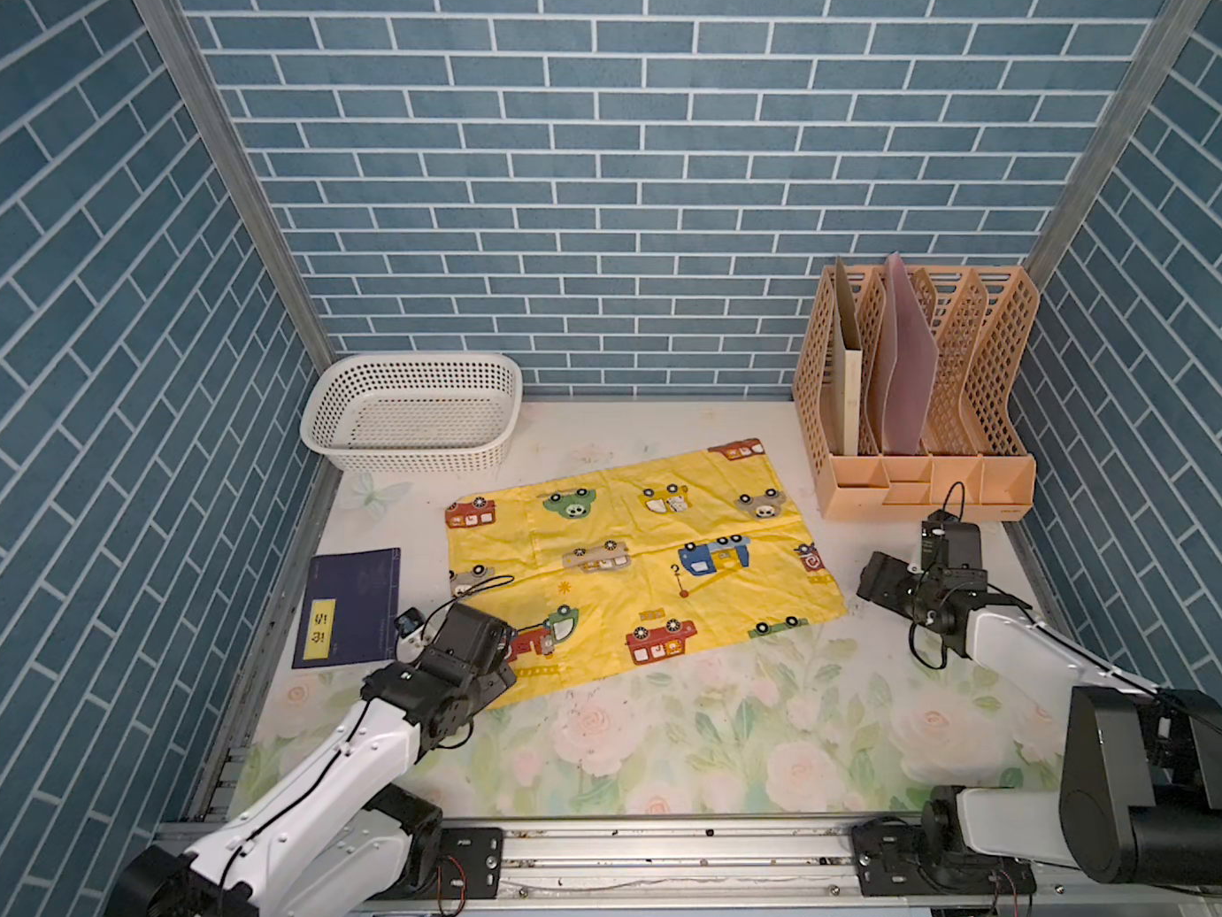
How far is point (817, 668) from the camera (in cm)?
90.6
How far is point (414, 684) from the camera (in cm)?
60.6
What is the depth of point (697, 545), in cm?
102.4
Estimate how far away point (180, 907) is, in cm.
44.0
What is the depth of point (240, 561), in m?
0.936
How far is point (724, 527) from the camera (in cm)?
104.7
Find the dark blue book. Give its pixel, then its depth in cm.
(345, 618), 93.9 cm
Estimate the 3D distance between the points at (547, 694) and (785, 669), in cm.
33.0
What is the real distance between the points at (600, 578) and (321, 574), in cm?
41.9
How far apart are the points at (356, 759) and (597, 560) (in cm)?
51.2
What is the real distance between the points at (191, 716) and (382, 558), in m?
0.306
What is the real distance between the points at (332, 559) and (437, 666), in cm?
44.5
